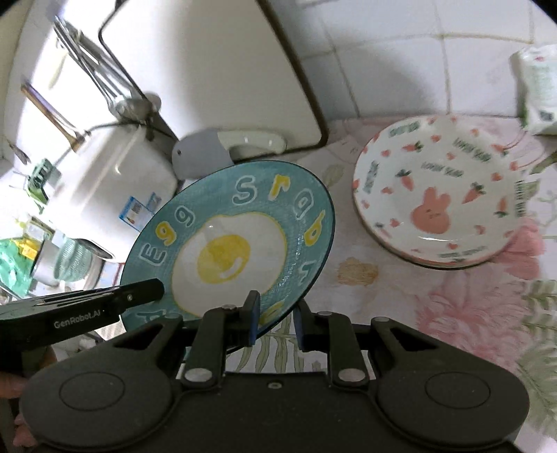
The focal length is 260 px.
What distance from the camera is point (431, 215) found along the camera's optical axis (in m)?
0.224

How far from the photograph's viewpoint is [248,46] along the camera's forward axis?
0.846 ft

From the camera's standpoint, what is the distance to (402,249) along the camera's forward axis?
0.677 feet

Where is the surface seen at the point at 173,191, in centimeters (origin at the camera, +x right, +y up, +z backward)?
(-20.4, 10.5, -48.9)

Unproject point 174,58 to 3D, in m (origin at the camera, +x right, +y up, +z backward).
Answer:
(-0.147, 0.273, -0.290)

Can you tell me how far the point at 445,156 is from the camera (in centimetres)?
24.1

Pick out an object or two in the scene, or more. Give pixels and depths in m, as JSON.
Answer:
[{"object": "floral cloth", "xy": [469, 313], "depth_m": 0.174}]

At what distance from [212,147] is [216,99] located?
8.6 cm

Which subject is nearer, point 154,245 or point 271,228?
point 271,228

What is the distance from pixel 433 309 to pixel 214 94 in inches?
15.38

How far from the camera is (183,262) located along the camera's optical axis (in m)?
0.215

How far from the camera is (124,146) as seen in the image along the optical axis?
0.375m

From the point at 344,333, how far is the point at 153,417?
62 millimetres

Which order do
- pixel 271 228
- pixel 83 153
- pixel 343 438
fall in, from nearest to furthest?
pixel 343 438 → pixel 271 228 → pixel 83 153

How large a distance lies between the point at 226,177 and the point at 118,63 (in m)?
0.338

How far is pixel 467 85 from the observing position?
23.3 centimetres

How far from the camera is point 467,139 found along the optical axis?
0.224 meters

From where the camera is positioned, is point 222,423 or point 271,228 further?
point 271,228
